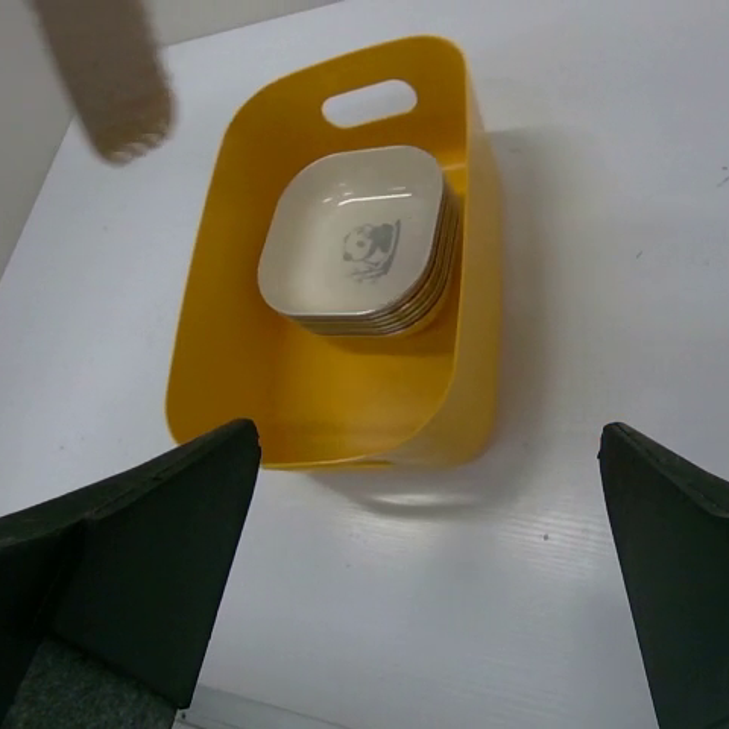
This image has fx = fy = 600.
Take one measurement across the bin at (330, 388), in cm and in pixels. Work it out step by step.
Actual size ≈ 22.2 cm
Opposite edges: (193, 253), (501, 253)
Size in the image = 501 - 193 = 308 px
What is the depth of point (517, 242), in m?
0.473
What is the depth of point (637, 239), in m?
0.437
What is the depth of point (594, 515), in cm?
37.8
